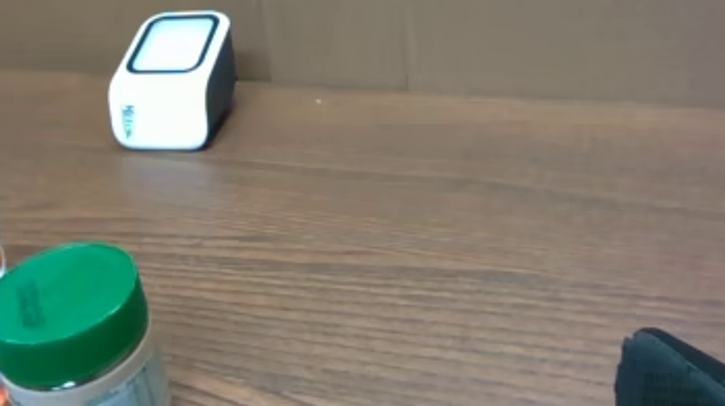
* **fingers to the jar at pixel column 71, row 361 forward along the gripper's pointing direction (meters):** 0.125
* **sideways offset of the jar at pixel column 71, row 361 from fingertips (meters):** 0.090 to the left
